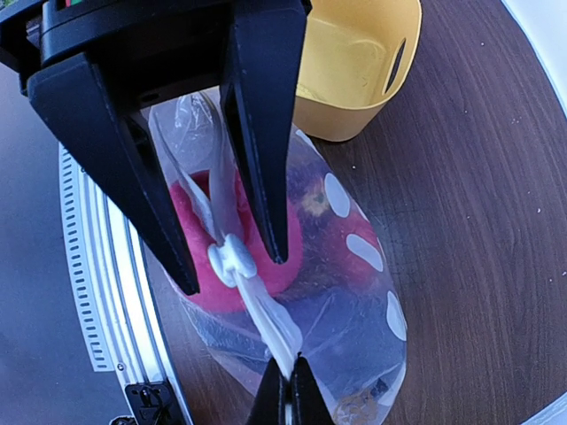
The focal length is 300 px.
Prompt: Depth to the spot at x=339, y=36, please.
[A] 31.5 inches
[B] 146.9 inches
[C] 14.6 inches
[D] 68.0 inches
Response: C

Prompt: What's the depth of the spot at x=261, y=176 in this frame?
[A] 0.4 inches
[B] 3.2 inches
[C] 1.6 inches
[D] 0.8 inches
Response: B

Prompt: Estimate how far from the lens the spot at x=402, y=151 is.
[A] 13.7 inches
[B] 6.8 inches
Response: A

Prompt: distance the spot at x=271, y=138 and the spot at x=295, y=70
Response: 0.8 inches

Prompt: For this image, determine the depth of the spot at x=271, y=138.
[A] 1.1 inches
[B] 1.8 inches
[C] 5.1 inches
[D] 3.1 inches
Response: D

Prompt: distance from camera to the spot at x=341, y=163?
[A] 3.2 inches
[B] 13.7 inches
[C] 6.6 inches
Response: B

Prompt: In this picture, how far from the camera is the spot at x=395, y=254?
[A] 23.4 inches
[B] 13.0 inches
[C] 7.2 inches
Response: B

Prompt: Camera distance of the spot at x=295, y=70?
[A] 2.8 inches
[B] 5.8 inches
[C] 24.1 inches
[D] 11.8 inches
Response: A

